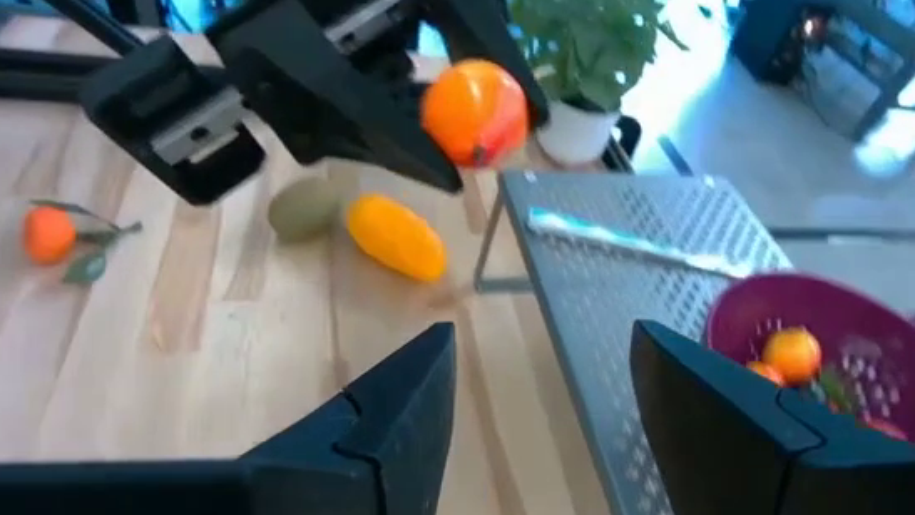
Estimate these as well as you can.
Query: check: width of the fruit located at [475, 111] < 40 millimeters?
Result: Yes.
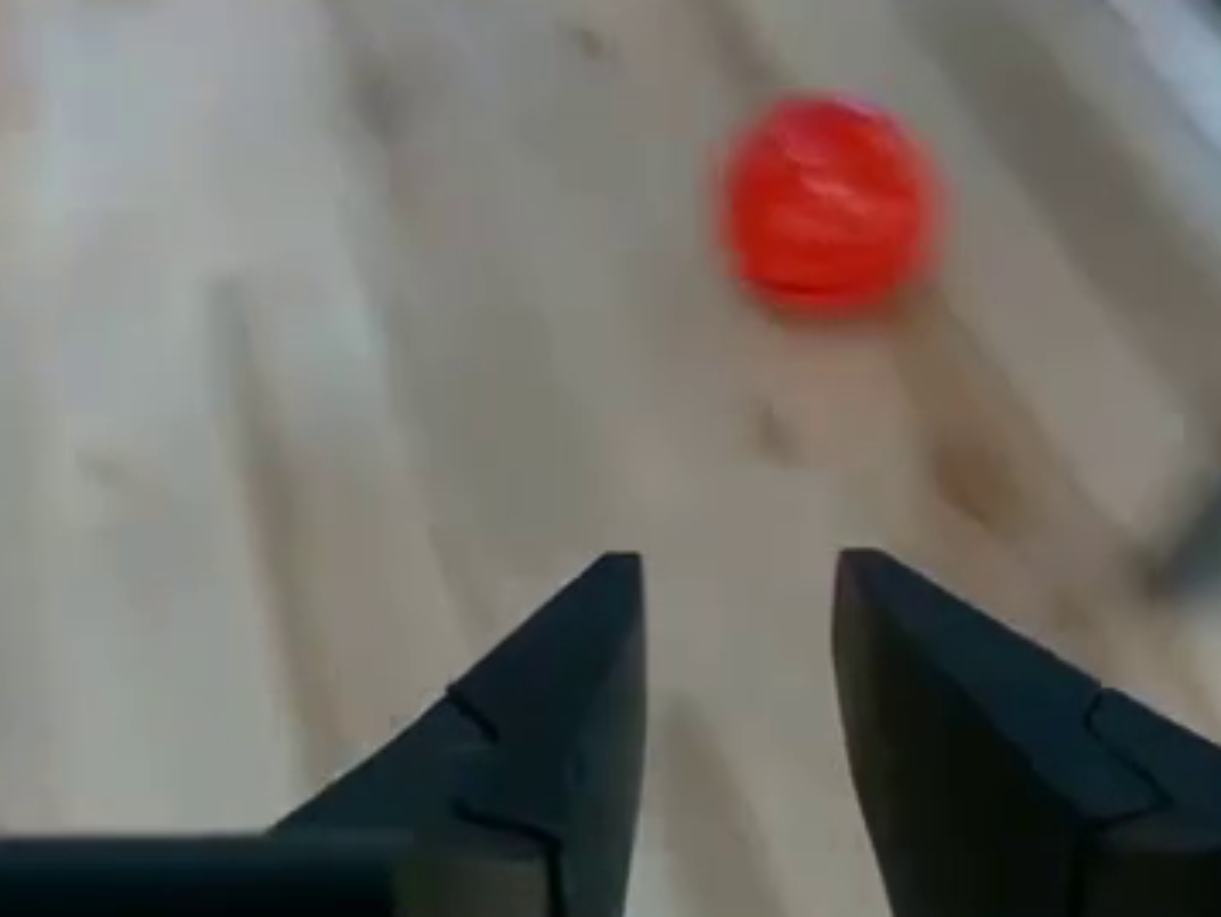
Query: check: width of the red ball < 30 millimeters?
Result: No.
